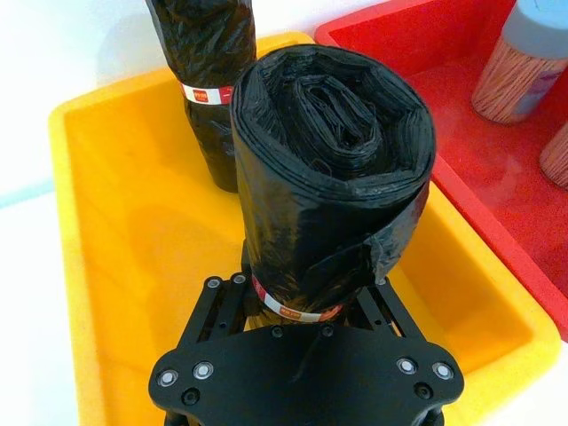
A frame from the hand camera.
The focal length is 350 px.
When the spot at pixel column 249, row 411 and the spot at pixel column 483, row 103 are compared by distance to the camera, the closer is the spot at pixel column 249, row 411.
The real-world distance between the spot at pixel column 483, row 103 and the garbage bag at column 333, row 160 is approximately 25.9 cm.
The picture puts the spot at pixel column 437, row 405 at a depth of 8.9 cm.
Between the garbage bag at column 333, row 160 and the spot at pixel column 466, row 249, the more distant from the lens is the spot at pixel column 466, row 249.
The spot at pixel column 127, row 317 and the spot at pixel column 402, row 38 are 28.4 cm apart.
Of the spot at pixel column 408, row 95 and the spot at pixel column 127, row 317, the camera is closer to the spot at pixel column 408, row 95.
